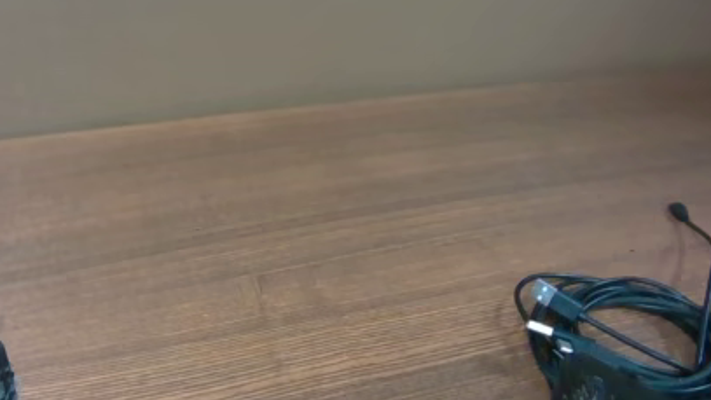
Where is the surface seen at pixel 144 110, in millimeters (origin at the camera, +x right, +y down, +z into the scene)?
(-232, -98, 597)

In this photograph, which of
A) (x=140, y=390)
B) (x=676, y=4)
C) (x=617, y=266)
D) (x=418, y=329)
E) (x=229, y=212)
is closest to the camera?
(x=140, y=390)

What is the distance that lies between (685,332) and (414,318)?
0.523ft

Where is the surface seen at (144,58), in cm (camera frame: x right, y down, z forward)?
(-22.2, -14.8, 56.8)

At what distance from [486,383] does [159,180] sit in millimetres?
318

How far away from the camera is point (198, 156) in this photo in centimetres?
53.0

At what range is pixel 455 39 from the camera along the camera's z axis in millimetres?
686

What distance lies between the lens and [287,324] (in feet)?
1.15

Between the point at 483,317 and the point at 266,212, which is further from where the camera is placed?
the point at 266,212

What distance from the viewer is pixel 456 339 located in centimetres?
34.7

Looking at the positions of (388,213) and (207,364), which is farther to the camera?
(388,213)

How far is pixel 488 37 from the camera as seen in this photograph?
70.0 centimetres

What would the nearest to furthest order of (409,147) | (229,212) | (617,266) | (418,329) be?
(418,329)
(617,266)
(229,212)
(409,147)

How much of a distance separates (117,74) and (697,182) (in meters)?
0.56

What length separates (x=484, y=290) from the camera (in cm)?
38.7

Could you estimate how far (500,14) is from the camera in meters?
0.69

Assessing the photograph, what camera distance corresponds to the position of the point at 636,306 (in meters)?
0.38

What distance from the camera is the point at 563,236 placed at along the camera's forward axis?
44.3 cm

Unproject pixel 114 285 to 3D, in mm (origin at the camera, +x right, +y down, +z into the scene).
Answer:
(-163, 58, 369)

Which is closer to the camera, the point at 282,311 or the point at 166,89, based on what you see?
the point at 282,311

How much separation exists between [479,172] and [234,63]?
0.28 meters

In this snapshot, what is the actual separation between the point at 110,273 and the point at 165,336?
3.06 inches

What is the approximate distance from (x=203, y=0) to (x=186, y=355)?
15.01 inches
